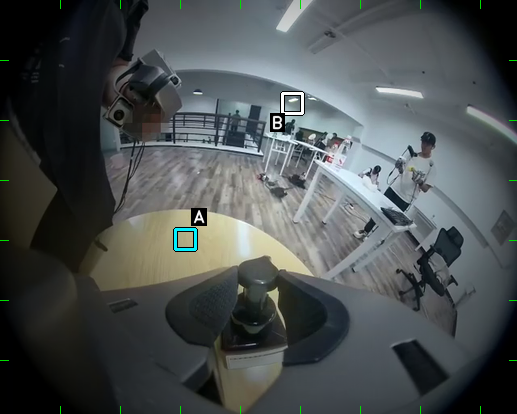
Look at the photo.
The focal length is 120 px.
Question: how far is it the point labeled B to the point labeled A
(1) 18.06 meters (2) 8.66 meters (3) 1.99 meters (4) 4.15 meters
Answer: 2

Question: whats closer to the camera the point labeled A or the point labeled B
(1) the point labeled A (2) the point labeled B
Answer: 1

